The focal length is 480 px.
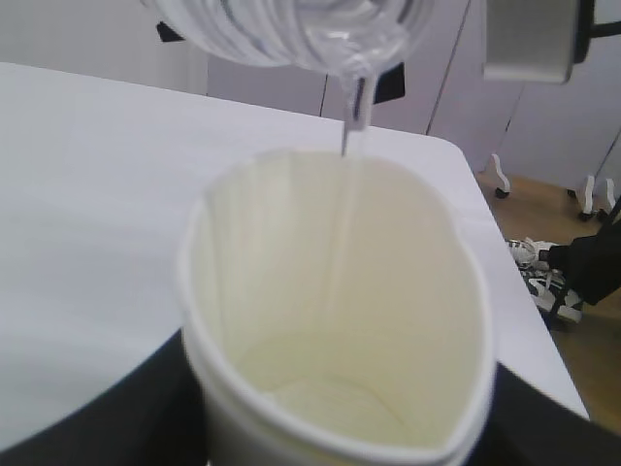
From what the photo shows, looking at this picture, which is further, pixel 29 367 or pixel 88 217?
pixel 88 217

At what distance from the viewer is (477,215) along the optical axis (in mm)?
392

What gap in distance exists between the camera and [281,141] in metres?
0.459

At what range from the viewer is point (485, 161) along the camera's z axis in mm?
2004

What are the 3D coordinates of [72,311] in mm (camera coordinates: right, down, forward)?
(-120, 47, 242)

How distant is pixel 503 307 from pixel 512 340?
0.094 ft

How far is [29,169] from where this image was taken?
345 millimetres

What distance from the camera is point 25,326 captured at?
9.02 inches

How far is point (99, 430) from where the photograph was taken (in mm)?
61

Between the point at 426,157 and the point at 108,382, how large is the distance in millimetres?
361

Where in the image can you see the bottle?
[282, 23]

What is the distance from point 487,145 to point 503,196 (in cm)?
24.6

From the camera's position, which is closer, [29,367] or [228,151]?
[29,367]

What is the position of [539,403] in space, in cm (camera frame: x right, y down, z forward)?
(3.2, 2.6, 6.7)

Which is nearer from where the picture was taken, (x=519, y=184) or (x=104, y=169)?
(x=104, y=169)

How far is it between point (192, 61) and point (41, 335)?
1361 mm

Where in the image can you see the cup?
(330, 292)

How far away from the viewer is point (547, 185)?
2188 millimetres

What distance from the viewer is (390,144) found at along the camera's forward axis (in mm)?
493
